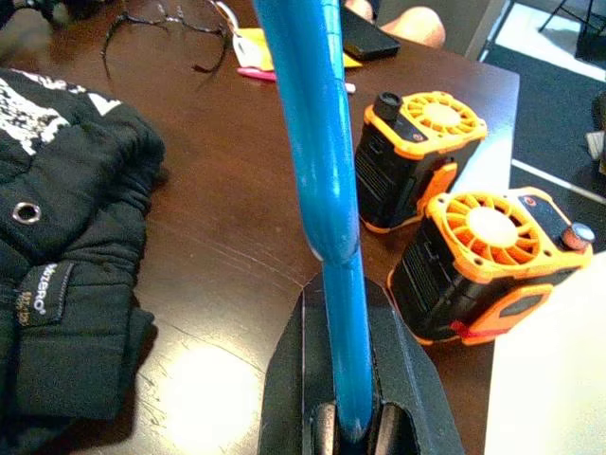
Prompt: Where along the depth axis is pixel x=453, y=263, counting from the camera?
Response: ~7.1 in.

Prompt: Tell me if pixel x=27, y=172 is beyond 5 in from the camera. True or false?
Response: True.

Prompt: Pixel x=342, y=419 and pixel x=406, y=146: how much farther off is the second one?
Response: ~6.2 in.

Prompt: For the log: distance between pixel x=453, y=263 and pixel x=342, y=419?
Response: ~5.3 in.

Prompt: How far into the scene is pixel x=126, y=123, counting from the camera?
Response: ~11.0 in.

